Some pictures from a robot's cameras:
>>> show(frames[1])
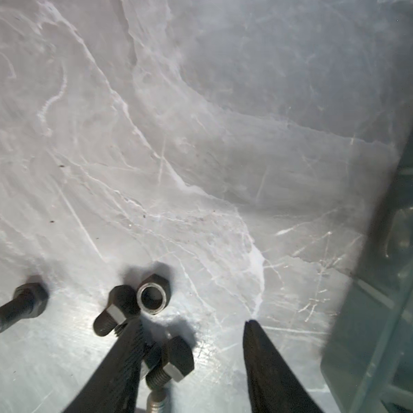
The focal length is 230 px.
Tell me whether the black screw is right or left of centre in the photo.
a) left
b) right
a)
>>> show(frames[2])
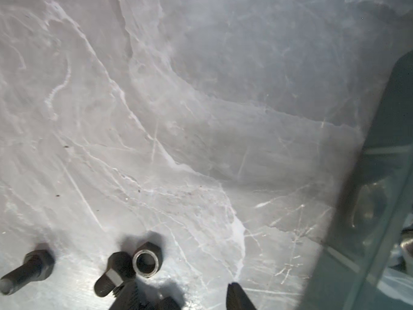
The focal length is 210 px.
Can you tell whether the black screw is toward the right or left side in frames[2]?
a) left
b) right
a)
